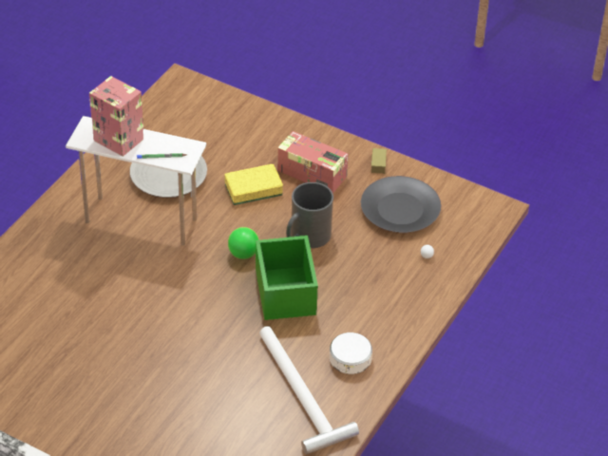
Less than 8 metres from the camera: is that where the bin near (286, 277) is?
yes
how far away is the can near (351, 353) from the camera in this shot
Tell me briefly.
Roughly 3.3 metres from the viewpoint.
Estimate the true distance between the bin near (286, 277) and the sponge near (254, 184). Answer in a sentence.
It's about 0.3 metres.
